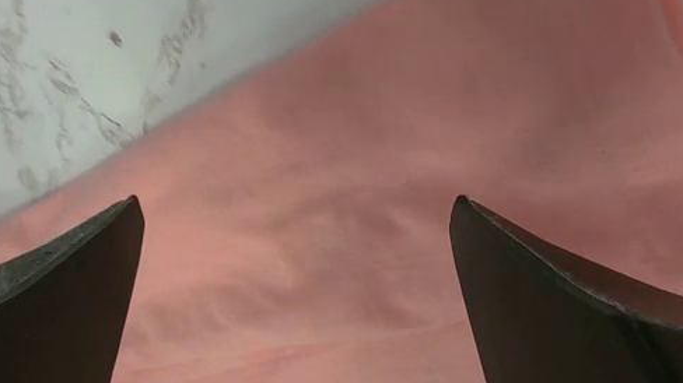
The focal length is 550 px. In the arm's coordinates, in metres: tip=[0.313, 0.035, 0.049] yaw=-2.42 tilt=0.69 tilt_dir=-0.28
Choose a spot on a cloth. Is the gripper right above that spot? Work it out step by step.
Cloth: at (536, 83)
Going straight down, the gripper lands at: (354, 160)
Offset right in the image: about 0.055 m
Offset up in the image: about 0.033 m
Image right, in the arm's axes = (cos(yaw), sin(yaw)) = (cos(-2.42), sin(-2.42)) = (-0.751, -0.661)
Image up, in the arm's axes = (-sin(yaw), cos(yaw)) = (0.661, -0.751)
Move = offset right * image right + offset up * image up = 0.055 * (-0.751, -0.661) + 0.033 * (0.661, -0.751) = (-0.019, -0.061) m
Target = tip + move = (0.313, 0.035) + (-0.019, -0.061) = (0.294, -0.026) m
Length of the move = sqrt((-0.019)^2 + (-0.061)^2) = 0.064 m
Lined up (within 0.02 m)? 0.064 >= 0.02, so no
